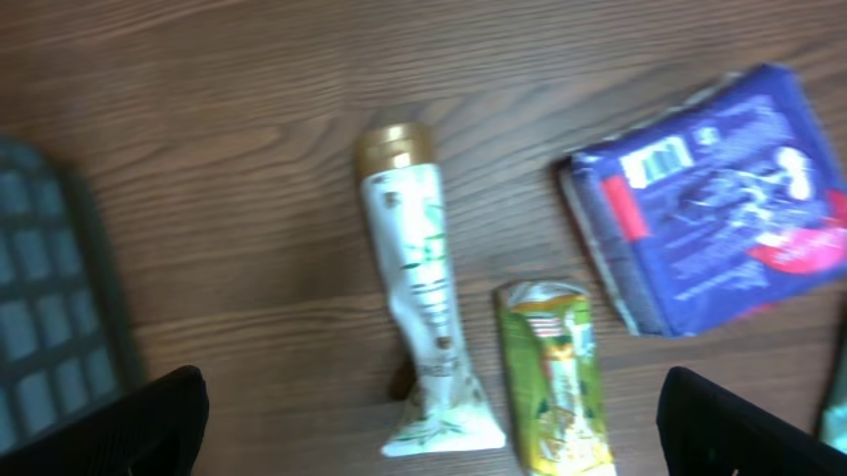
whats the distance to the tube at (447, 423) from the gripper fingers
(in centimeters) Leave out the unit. 17.1
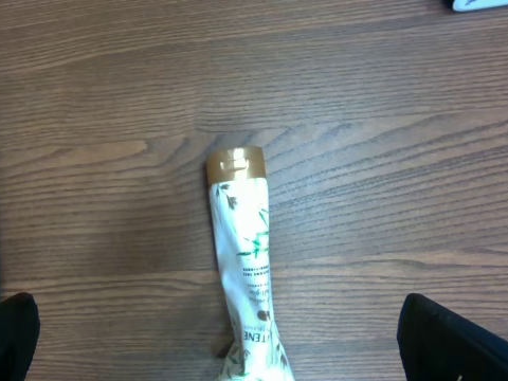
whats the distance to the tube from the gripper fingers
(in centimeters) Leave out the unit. 18.3
